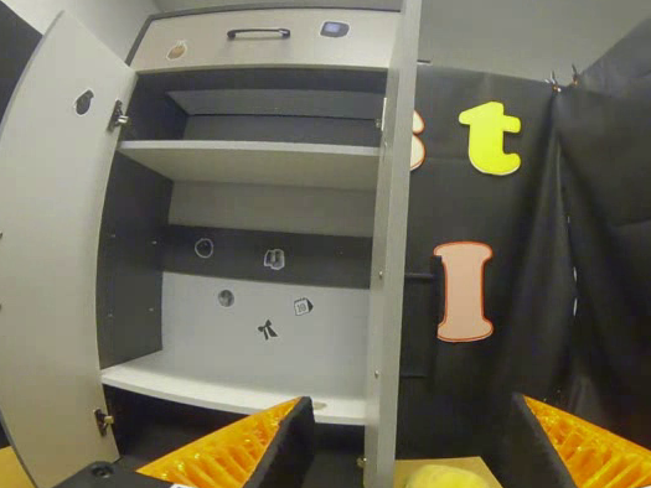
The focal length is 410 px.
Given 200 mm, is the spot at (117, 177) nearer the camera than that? no
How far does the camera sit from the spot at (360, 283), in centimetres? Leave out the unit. 39.6
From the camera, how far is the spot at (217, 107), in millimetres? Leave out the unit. 387
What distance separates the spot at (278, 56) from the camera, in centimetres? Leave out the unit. 30.3
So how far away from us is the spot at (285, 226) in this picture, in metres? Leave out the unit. 0.410
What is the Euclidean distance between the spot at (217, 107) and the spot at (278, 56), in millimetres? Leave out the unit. 112
